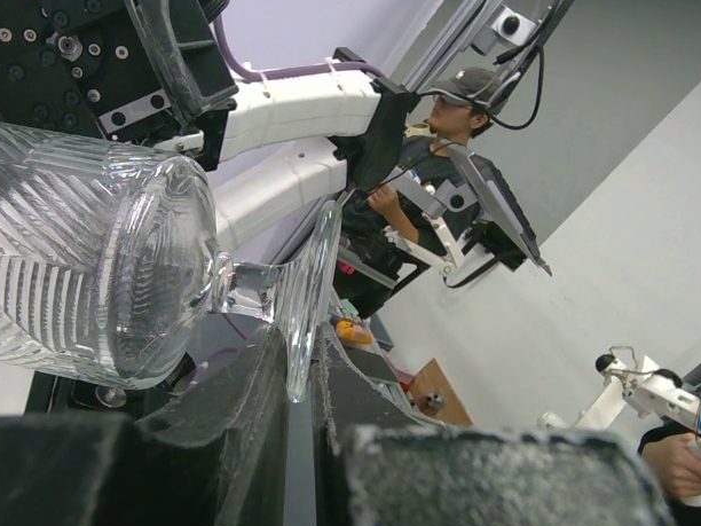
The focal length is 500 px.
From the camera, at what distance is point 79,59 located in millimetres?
222

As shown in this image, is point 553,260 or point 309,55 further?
point 553,260

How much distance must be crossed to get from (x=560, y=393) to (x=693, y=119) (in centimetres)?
133.9

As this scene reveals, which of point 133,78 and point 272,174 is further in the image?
point 272,174

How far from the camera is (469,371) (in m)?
2.691

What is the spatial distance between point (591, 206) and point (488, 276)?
0.624 m

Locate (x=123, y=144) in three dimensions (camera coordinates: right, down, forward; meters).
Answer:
(-0.061, -0.032, 0.130)

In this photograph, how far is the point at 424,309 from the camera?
3.086 meters

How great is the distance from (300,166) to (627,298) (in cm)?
215.1

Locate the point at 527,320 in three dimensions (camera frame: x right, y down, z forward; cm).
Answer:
(88.1, 28.8, 254.5)

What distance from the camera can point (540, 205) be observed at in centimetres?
261.6

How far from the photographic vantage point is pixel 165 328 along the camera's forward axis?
0.127m

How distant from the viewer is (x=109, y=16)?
0.221 meters

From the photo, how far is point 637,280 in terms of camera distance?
7.350 ft

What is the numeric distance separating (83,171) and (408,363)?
3.011 m

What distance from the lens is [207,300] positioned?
0.138 meters

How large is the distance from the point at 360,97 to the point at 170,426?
440 mm

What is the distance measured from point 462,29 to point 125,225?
2.488 ft

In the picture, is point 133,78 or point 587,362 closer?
point 133,78

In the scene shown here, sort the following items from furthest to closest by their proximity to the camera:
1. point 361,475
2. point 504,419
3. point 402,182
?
point 504,419 → point 402,182 → point 361,475

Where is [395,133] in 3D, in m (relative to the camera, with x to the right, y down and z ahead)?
(0.046, -0.136, 0.529)

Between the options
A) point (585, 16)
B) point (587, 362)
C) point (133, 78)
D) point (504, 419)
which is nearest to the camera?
point (133, 78)

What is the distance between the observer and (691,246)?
2137 millimetres
